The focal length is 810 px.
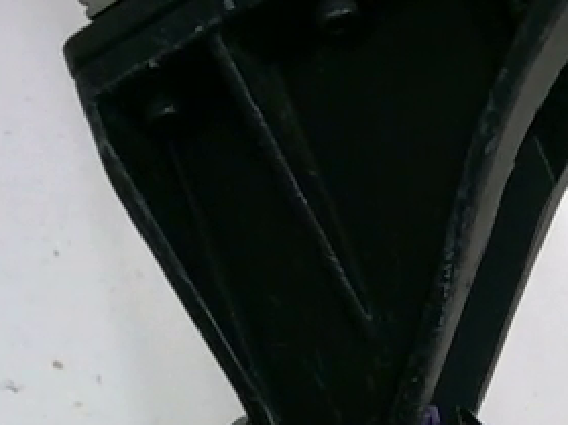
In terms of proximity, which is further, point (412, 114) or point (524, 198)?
point (524, 198)

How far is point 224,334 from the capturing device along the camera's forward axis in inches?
5.02

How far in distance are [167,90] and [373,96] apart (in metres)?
0.031

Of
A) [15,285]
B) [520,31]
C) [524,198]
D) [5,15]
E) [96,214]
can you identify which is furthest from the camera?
[5,15]

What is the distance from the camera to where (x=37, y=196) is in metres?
0.504

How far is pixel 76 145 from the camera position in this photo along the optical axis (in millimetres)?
537

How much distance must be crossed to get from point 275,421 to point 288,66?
0.055m

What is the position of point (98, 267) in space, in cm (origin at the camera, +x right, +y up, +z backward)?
(-10.9, -3.4, -49.4)

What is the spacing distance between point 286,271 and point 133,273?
0.386 metres

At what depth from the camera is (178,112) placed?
0.129 metres

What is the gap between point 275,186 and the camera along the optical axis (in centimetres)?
12.8

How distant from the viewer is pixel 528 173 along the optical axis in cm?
14.9

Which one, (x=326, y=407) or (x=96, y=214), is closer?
(x=326, y=407)

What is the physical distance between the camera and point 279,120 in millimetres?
126

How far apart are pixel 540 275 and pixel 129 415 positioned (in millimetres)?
375

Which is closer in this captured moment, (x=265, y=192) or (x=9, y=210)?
(x=265, y=192)

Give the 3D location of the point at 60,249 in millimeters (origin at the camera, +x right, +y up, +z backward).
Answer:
(-130, -23, -491)

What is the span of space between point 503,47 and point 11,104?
46.2 centimetres

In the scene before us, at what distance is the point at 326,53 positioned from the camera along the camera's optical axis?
0.126 metres

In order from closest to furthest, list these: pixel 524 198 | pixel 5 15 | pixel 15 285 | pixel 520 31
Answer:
1. pixel 520 31
2. pixel 524 198
3. pixel 15 285
4. pixel 5 15

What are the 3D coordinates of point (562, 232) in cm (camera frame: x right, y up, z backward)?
(25.2, -1.7, -70.8)

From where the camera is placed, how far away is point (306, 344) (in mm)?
126

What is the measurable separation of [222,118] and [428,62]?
0.033 meters
